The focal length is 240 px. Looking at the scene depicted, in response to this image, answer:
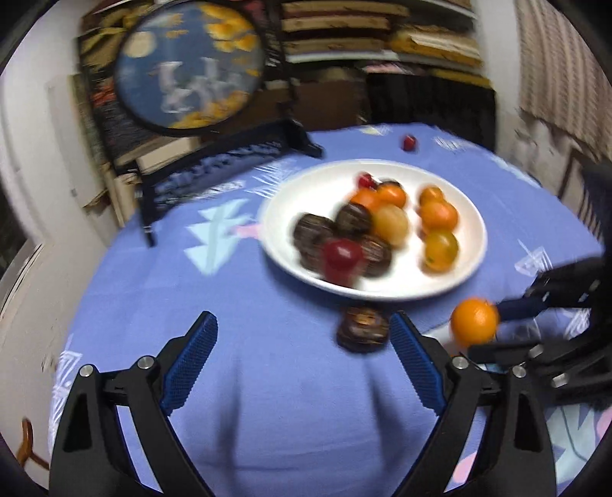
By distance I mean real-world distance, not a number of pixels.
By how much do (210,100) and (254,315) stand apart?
383 mm

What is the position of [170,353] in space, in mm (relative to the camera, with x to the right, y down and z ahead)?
(-52, 40, 75)

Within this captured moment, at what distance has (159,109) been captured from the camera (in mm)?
292

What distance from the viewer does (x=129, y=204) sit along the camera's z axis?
1.067m

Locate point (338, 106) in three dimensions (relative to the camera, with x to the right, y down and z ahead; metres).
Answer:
(0.182, -0.736, 1.027)

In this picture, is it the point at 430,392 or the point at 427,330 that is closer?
the point at 430,392

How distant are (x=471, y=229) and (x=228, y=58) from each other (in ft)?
1.573

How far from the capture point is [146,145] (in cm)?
95.6

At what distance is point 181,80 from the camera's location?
0.287 m

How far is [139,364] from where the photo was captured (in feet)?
0.212

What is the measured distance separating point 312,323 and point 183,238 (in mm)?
239

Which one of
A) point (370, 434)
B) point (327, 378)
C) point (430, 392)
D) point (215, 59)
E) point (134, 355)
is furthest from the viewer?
point (215, 59)

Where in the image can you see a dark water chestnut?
(363,329)

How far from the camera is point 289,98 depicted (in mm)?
440

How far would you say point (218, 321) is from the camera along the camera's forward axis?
8.01 inches

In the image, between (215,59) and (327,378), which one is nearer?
(327,378)

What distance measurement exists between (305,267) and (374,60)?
1.330 metres

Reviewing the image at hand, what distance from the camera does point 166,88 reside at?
27.9 centimetres
